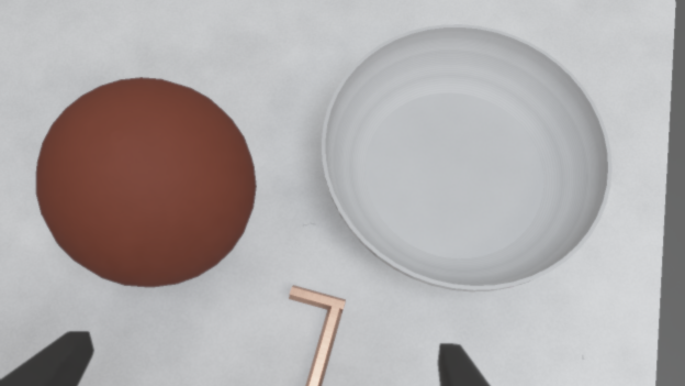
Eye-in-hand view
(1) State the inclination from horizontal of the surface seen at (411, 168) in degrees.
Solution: 0
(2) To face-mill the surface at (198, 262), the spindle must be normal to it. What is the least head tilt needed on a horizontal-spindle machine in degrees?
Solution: 7
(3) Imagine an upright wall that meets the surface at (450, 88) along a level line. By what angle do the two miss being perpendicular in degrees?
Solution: 31
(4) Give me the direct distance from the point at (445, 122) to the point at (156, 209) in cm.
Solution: 12.1
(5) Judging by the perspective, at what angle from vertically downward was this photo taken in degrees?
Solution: 22
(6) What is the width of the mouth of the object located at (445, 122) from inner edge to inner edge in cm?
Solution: 9.9
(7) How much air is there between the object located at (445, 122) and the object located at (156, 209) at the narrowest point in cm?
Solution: 2.3
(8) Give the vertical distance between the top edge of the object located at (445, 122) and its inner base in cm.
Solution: 2.2
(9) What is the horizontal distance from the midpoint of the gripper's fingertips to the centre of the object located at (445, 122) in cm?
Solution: 9.8
